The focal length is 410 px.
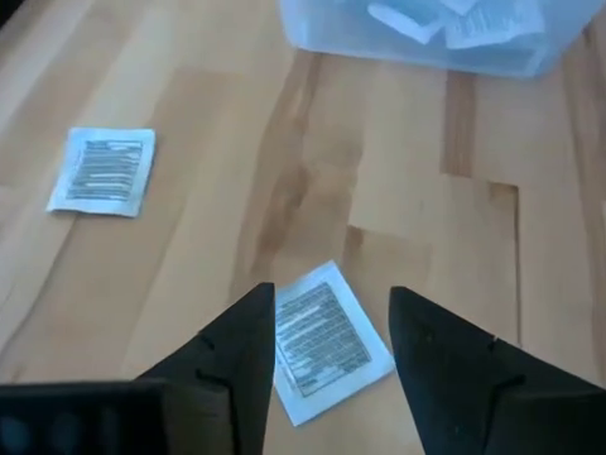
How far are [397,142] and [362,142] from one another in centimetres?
2.0

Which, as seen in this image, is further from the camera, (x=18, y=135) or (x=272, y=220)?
(x=18, y=135)

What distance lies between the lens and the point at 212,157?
0.236 m

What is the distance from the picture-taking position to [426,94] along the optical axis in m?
0.257

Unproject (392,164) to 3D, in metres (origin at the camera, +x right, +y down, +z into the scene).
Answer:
(0.050, -0.035, 0.232)

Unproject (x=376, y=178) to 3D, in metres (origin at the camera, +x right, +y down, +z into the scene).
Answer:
(0.041, -0.027, 0.228)

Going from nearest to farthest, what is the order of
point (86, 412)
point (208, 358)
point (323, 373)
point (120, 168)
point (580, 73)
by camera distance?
point (86, 412), point (208, 358), point (323, 373), point (120, 168), point (580, 73)

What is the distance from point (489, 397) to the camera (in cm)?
6.1

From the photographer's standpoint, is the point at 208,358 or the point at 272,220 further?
the point at 272,220

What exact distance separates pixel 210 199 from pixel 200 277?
0.045 m

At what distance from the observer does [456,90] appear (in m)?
0.258

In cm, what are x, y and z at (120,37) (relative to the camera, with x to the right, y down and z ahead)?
(-12.9, -13.4, 28.6)

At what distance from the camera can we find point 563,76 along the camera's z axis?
26.3 centimetres

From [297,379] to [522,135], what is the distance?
18.9cm

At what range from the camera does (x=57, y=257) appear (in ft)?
0.681

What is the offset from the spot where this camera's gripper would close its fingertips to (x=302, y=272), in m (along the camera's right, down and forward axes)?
(-0.009, 0.002, 0.093)

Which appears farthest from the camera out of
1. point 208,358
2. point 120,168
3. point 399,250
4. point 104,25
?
point 104,25

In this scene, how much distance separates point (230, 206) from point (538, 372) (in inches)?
7.00

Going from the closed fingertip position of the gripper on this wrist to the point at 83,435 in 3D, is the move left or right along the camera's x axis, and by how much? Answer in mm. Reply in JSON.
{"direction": "left", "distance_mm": 29}

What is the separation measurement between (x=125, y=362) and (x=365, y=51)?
9.15 inches

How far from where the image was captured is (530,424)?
52mm

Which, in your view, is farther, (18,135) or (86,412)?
(18,135)

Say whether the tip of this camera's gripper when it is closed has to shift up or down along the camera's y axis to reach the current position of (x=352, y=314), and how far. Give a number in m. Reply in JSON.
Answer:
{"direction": "down", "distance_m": 0.020}

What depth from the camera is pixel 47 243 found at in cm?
21.1

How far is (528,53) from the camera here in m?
0.249

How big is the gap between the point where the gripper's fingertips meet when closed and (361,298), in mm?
89

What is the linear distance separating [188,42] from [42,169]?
0.129m
